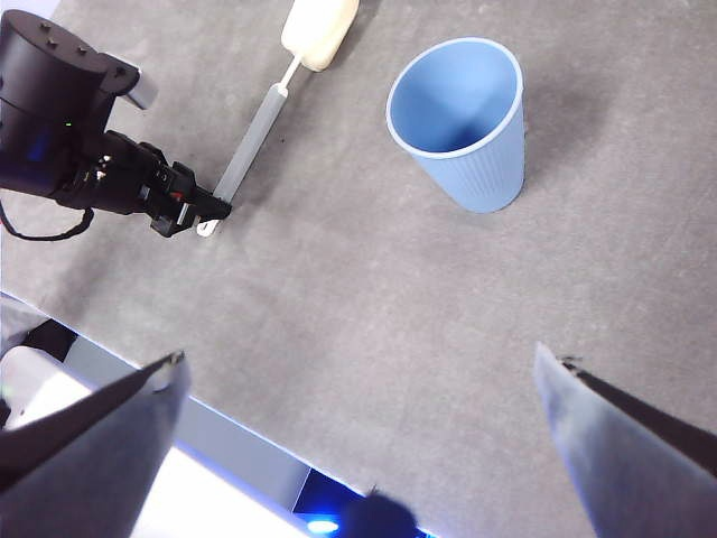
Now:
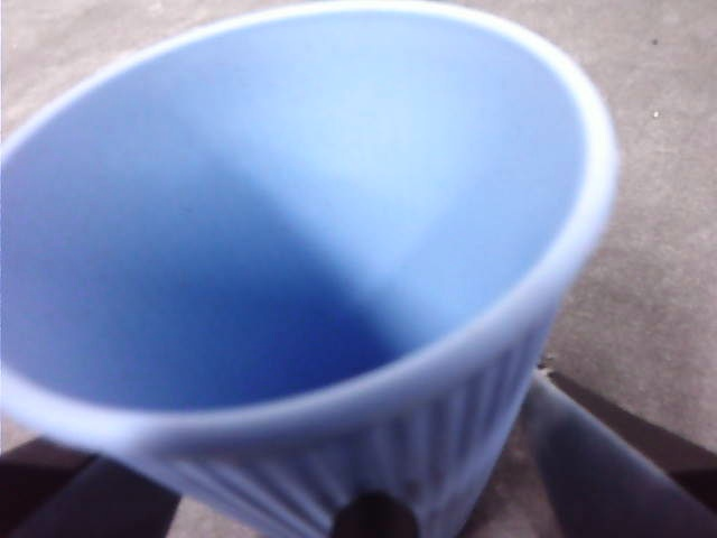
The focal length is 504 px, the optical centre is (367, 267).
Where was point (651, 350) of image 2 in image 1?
[591, 119]
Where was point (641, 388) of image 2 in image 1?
[585, 135]
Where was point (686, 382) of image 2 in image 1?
[602, 129]
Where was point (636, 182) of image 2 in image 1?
[597, 34]
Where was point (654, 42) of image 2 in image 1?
out of view
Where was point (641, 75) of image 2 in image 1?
out of view
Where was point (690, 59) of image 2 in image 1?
out of view
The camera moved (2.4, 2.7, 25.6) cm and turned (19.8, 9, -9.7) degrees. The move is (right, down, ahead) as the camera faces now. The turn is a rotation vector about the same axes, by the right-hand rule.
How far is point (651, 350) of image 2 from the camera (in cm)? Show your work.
In image 1: (591, 119)
Lens distortion: small
Corrected for the turn = (591, 119) rotated by (-19.8, -9, 9.7) degrees = (502, 330)
Disparity in x = 502 - 651 = -149 px
Pixels from centre = 502 - 367 = 135 px
Depth = (focal length * move right - pixels from centre * move ahead) / disparity = (504 * 2.4 - 135 * 25.6) / (-149) = (1209.6 - 3456) / (-149) = -2246.4 / (-149) = 15.1 cm
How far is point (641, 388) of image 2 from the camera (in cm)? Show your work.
In image 1: (585, 135)
Lens distortion: small
Corrected for the turn = (585, 135) rotated by (-19.8, -9, 9.7) degrees = (496, 343)
Disparity in x = 496 - 641 = -145 px
Pixels from centre = 496 - 367 = 129 px
Depth = (focal length * move right - pixels from centre * move ahead) / disparity = (504 * 2.4 - 129 * 25.6) / (-145) = (1209.6 - 3302.4) / (-145) = -2092.8 / (-145) = 14.4 cm
